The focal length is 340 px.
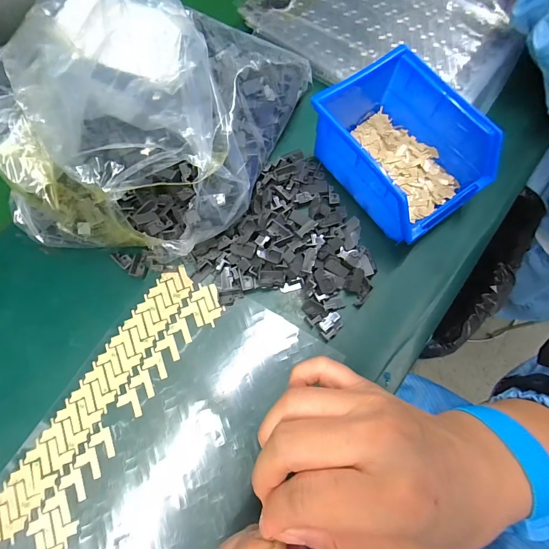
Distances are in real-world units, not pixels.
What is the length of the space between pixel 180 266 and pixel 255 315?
0.080m

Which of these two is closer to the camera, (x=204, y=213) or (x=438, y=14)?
(x=204, y=213)

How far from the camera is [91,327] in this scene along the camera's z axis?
287mm

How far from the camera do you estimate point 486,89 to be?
14.19 inches

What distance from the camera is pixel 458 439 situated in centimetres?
16.2

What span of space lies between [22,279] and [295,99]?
30.3 centimetres

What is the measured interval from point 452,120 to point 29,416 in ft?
1.406

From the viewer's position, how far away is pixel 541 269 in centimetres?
53.0

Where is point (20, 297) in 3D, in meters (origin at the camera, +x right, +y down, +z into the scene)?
(-0.223, 0.020, 0.296)

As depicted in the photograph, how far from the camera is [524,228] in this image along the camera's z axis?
1.573ft

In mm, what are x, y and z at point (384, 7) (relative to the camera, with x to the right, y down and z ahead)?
(126, -306, 387)

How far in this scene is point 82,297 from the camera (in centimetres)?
29.8

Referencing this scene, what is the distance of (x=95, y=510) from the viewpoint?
0.247m

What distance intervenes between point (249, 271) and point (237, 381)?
9.3 centimetres

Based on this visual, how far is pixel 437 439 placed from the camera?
15.5 centimetres

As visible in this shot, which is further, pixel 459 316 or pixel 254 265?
pixel 459 316

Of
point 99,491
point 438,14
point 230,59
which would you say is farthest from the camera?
point 438,14

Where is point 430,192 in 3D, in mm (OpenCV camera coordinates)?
(148, -78, 320)

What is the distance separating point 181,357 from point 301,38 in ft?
1.157

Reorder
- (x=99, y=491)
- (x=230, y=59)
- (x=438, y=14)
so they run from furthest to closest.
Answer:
(x=438, y=14) > (x=230, y=59) > (x=99, y=491)

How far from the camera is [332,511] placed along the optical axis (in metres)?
0.129

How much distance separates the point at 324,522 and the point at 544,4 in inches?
18.20
